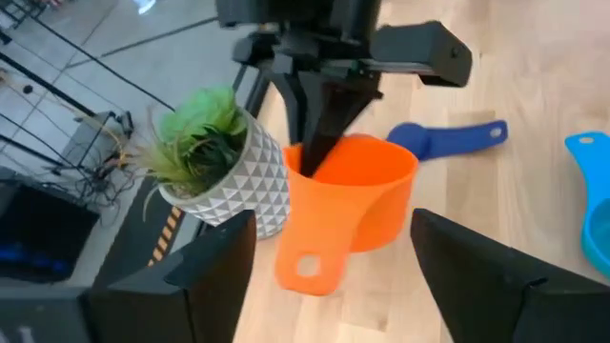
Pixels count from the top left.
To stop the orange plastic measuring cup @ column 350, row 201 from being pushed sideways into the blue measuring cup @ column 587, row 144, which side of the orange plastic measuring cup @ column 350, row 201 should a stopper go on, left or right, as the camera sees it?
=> Right
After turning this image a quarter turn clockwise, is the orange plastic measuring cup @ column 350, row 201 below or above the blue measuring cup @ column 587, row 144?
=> Above
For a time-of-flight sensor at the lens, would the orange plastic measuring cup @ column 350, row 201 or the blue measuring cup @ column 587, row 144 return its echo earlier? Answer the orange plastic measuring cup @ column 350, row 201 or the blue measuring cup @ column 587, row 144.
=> The orange plastic measuring cup
